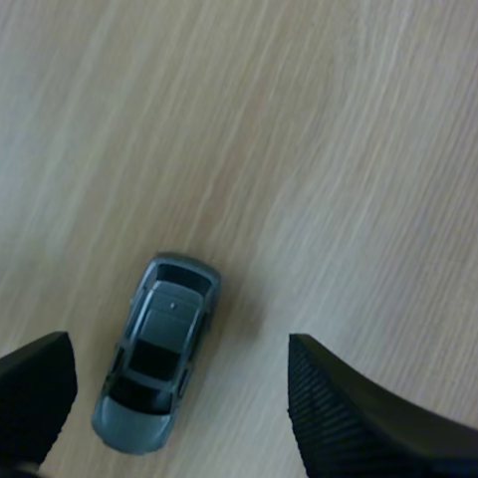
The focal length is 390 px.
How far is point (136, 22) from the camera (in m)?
0.127
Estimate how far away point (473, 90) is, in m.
0.146
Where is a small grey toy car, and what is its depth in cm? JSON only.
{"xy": [154, 351], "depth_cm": 12.1}
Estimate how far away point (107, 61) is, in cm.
12.7
